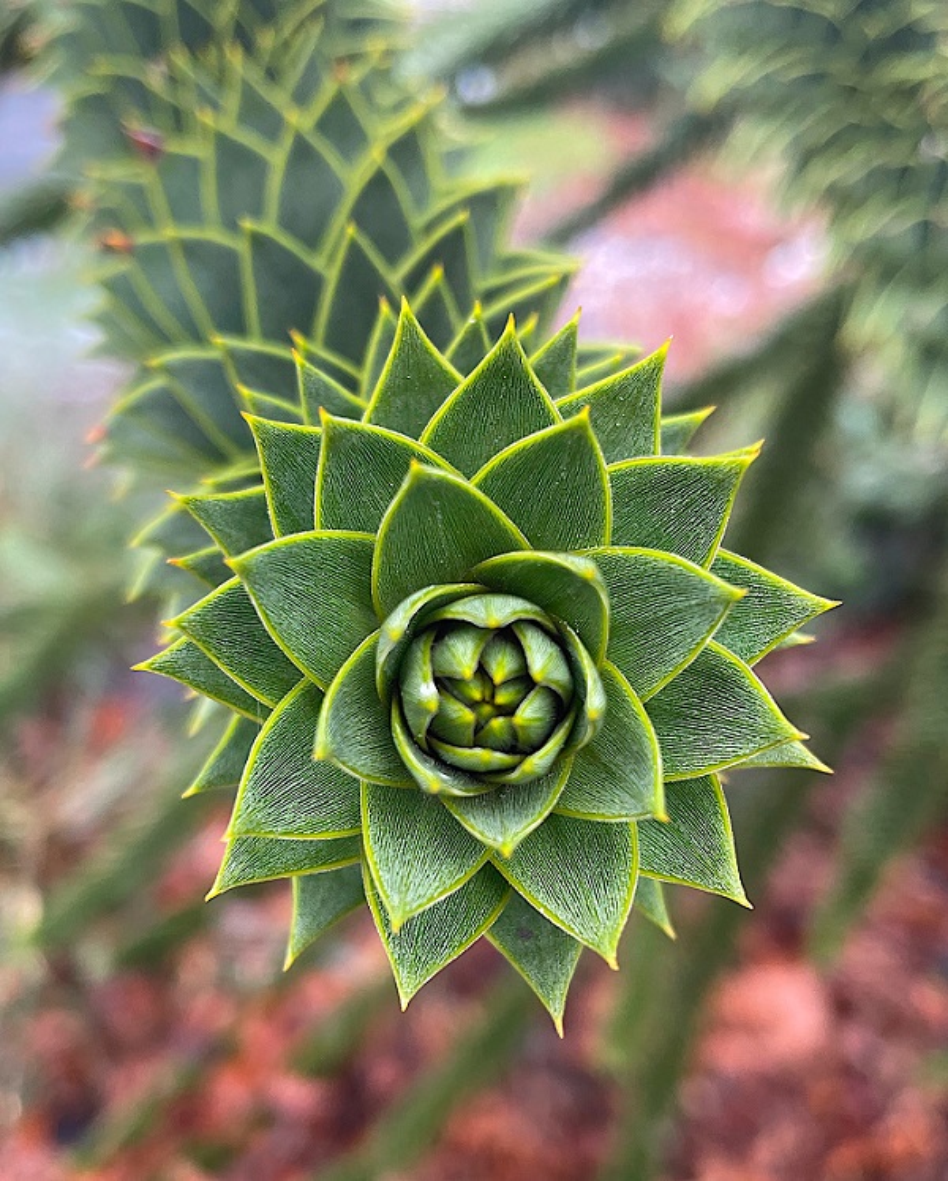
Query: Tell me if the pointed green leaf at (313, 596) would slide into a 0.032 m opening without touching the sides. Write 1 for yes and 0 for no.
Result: 1
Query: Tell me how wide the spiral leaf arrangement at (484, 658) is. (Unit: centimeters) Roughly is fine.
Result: 8
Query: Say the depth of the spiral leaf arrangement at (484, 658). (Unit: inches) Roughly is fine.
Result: 6
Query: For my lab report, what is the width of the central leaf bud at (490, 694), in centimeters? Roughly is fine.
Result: 2
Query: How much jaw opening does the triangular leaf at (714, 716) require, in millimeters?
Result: 14
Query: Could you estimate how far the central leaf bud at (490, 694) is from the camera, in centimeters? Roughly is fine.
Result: 14
